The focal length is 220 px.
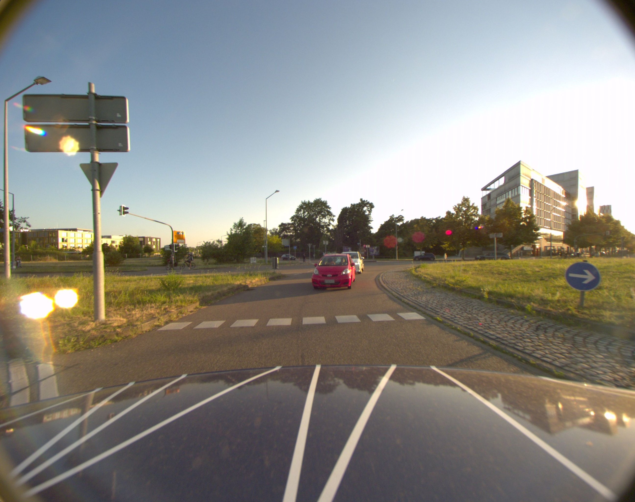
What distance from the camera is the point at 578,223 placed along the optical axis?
55.4 m

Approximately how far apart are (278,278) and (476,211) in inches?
1894

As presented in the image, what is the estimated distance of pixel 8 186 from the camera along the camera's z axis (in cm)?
1142

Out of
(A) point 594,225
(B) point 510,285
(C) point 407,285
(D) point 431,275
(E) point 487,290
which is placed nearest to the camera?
(E) point 487,290

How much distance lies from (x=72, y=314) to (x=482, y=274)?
16.0 m

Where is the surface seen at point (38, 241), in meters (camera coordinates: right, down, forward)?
(-91.19, -3.77, 72.62)

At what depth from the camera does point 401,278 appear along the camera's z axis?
12.6 m

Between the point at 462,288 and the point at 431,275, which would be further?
the point at 431,275

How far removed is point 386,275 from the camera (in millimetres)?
14359

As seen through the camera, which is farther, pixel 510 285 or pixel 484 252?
pixel 484 252

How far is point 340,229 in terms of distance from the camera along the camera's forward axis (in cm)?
6004

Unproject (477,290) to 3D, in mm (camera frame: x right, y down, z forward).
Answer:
(5083, 1185, 7125)

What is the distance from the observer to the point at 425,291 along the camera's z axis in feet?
27.9

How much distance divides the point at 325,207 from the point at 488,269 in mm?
61178

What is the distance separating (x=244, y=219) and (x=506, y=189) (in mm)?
87423

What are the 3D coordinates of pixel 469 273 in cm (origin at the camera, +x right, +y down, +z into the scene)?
(845, 113, 1249)

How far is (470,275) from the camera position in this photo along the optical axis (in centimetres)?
1166

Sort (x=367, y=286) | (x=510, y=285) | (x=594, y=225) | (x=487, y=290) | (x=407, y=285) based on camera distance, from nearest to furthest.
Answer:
1. (x=487, y=290)
2. (x=510, y=285)
3. (x=407, y=285)
4. (x=367, y=286)
5. (x=594, y=225)

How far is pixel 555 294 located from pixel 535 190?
9761 centimetres

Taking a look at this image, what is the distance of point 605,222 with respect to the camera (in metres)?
57.0

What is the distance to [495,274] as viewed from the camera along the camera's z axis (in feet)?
37.6

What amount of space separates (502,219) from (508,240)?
182 inches

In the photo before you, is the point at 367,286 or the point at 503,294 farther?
the point at 367,286
